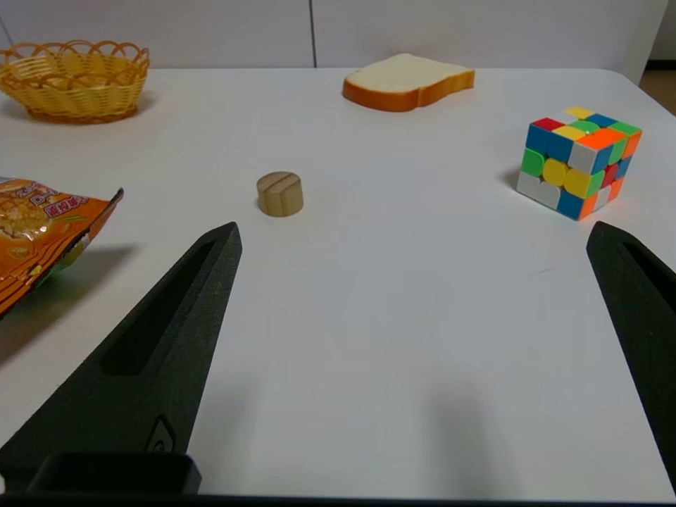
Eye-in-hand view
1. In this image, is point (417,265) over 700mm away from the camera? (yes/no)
no
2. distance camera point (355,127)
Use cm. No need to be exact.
around 46cm
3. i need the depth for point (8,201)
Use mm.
around 251mm
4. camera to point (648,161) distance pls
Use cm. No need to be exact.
around 38cm
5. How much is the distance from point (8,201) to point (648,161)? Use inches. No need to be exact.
around 18in
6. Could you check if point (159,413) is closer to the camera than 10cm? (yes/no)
yes
